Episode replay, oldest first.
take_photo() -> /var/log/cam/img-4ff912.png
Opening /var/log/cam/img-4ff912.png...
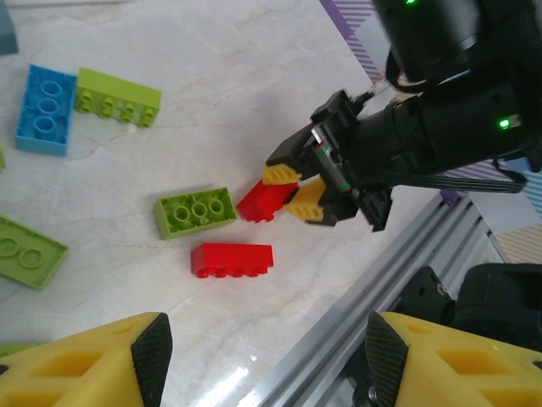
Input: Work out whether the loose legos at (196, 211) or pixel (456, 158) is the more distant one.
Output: the loose legos at (196, 211)
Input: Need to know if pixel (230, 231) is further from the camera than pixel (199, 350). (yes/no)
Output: yes
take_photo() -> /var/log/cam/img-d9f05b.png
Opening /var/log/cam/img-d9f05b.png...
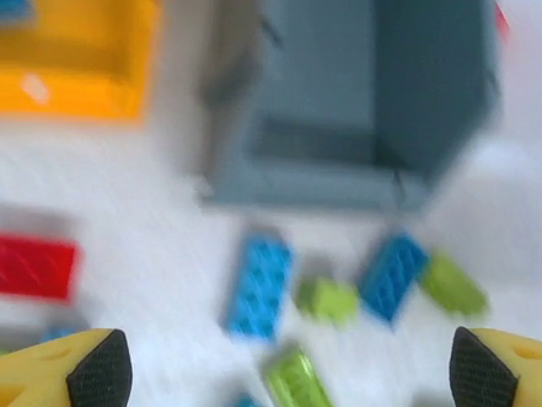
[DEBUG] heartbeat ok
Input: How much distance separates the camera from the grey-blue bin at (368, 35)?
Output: 0.377 metres
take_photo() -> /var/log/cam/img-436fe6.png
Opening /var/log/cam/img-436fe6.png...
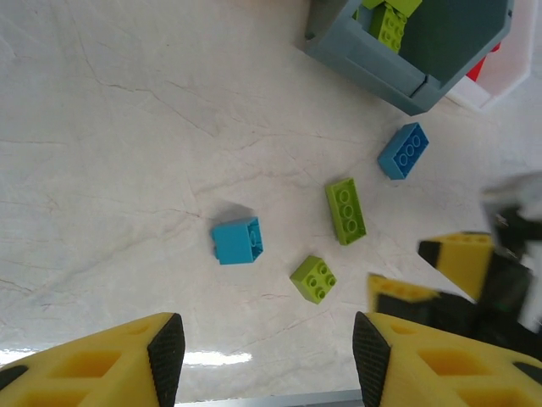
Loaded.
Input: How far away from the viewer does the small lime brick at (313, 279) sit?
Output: 0.308 metres
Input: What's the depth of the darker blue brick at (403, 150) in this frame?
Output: 0.370 metres
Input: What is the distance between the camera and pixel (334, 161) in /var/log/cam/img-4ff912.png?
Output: 0.240 metres
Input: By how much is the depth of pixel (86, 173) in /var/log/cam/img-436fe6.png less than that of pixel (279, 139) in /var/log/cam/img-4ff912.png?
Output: 0.156 metres
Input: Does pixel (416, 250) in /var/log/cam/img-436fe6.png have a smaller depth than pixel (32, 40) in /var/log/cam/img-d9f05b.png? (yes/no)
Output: no
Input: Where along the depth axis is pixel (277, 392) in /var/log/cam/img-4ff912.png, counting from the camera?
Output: 0.280 metres
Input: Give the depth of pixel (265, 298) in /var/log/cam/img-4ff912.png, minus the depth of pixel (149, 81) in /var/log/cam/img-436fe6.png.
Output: 0.057 metres
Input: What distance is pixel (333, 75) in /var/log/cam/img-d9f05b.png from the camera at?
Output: 0.362 metres
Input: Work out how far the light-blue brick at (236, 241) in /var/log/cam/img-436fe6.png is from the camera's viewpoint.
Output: 0.262 metres
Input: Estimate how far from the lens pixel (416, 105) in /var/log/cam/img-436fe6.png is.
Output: 0.341 metres
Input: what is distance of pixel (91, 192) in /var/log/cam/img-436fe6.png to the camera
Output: 0.231 metres
